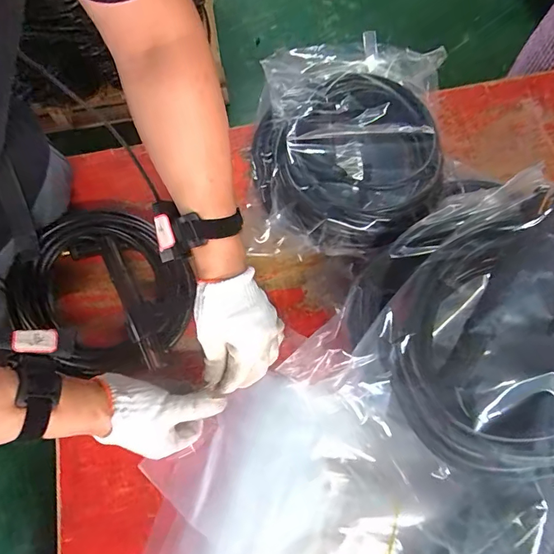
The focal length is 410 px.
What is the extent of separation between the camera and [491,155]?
65.2cm

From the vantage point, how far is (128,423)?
0.43 meters

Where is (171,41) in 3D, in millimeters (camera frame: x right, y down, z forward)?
(-96, -214, 376)

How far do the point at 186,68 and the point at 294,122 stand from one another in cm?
20.3

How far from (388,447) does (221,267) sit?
0.28 metres

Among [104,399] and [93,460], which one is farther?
[93,460]

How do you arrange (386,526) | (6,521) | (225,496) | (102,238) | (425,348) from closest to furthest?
(425,348) → (386,526) → (225,496) → (102,238) → (6,521)

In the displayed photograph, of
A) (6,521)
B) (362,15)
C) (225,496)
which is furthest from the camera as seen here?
(362,15)

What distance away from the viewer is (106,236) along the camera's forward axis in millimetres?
556

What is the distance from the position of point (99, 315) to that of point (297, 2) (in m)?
1.83

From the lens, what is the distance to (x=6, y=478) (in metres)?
1.31

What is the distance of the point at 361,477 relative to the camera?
488 millimetres

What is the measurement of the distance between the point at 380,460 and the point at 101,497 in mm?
341

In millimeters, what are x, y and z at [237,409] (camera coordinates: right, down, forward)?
(-49, 165, 515)

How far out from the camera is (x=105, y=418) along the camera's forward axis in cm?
41.4

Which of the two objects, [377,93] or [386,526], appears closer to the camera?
[386,526]

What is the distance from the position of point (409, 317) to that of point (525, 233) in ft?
0.42

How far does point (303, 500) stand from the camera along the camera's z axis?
50.2cm

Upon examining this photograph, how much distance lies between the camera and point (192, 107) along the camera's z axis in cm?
39.9

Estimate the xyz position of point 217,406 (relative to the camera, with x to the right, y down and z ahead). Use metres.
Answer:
(-0.066, 0.144, 0.462)

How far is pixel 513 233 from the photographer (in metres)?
0.39

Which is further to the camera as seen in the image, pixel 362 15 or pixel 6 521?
pixel 362 15

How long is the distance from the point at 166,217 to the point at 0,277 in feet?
0.84
